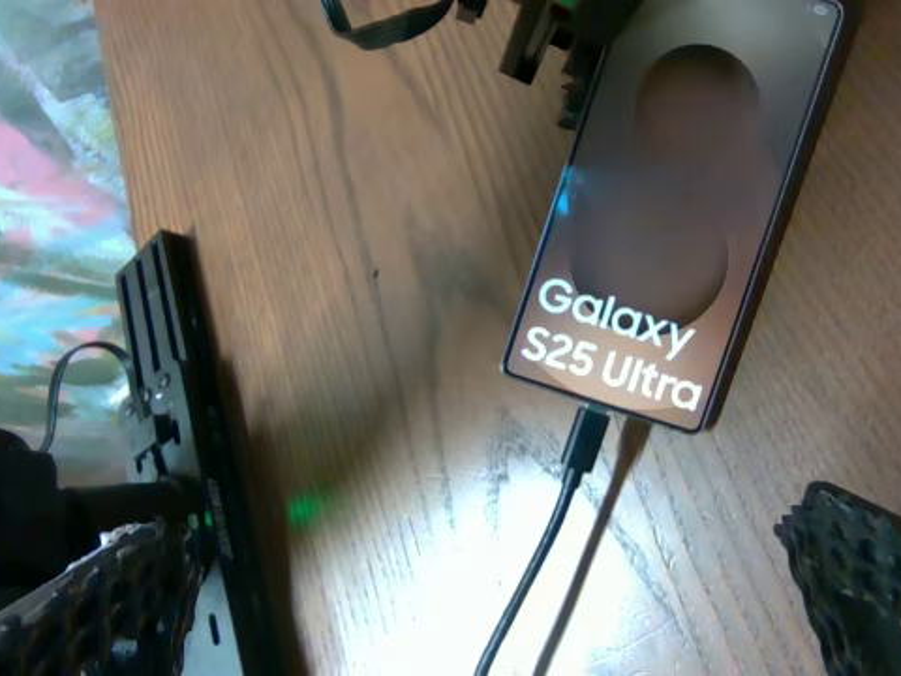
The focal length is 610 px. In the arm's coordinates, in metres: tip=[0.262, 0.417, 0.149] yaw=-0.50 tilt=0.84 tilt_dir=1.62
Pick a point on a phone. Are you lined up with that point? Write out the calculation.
Phone: pixel (719, 66)
Going straight down, the gripper lands at: (681, 524)
Offset right in the image ≈ 0.036 m
Offset up in the image ≈ 0.154 m
Image right, in the arm's axes = (cos(yaw), sin(yaw)) = (cos(-0.50), sin(-0.50)) = (0.878, -0.479)
Image up, in the arm's axes = (-sin(yaw), cos(yaw)) = (0.479, 0.878)
Move = offset right × image right + offset up × image up = 0.036 × (0.878, -0.479) + 0.154 × (0.479, 0.878) = (0.105, 0.118) m
New position = tip + move = (0.262, 0.417) + (0.105, 0.118) = (0.367, 0.535) m
Length of the move = √(0.105² + 0.118²) = 0.158 m
Lined up (within 0.02 m)? 0.158 ≥ 0.02, so no
